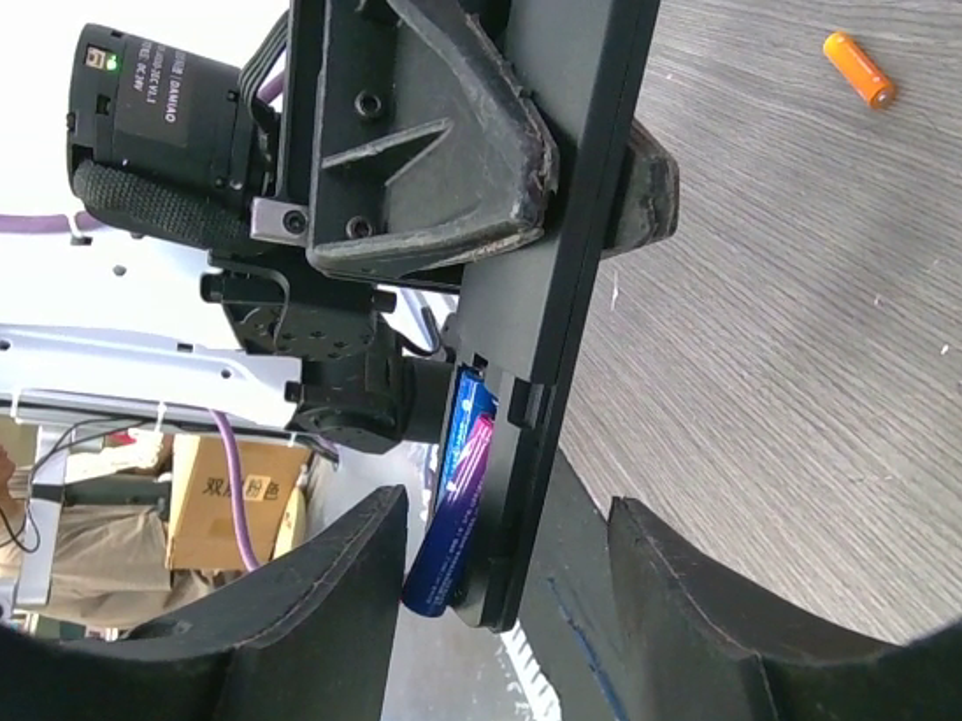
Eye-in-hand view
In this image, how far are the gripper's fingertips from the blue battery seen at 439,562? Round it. approx 2 centimeters
